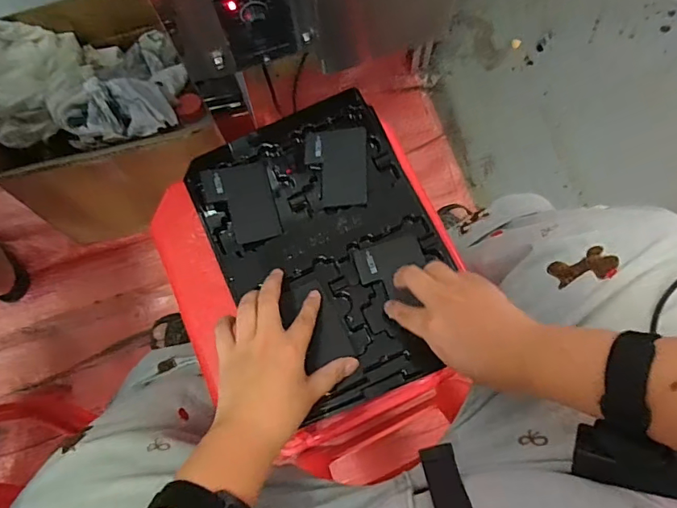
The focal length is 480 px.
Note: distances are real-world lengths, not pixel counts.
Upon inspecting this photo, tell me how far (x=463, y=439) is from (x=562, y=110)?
3.157ft

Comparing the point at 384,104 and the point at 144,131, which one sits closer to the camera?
the point at 144,131

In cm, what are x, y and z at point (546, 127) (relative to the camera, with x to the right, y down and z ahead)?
(48.2, -29.3, 112.1)

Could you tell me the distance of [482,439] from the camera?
0.400m

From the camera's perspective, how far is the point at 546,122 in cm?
112.2

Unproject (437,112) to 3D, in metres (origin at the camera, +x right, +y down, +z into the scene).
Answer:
(0.228, -0.326, 1.114)

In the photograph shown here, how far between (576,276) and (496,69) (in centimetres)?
83.0

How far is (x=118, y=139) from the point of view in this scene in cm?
74.7

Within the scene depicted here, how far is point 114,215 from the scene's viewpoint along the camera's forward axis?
97.6 centimetres

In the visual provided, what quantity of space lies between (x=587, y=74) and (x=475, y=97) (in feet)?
0.887

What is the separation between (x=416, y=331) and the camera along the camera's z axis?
39.9cm

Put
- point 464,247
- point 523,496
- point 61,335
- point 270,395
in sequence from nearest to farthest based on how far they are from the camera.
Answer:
point 523,496, point 270,395, point 464,247, point 61,335

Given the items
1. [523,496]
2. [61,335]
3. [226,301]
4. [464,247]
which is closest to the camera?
[523,496]

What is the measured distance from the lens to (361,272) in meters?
0.489

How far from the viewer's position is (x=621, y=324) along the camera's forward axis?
413mm

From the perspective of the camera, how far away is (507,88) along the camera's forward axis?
1.141 meters

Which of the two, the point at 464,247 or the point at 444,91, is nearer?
the point at 464,247

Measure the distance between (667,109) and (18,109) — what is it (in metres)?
1.299

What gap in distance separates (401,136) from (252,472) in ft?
2.833

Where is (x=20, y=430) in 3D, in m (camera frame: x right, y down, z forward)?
(-0.628, 0.350, 0.955)

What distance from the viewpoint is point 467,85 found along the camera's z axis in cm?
114.3

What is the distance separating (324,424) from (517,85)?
0.885 m

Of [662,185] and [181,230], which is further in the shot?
[662,185]
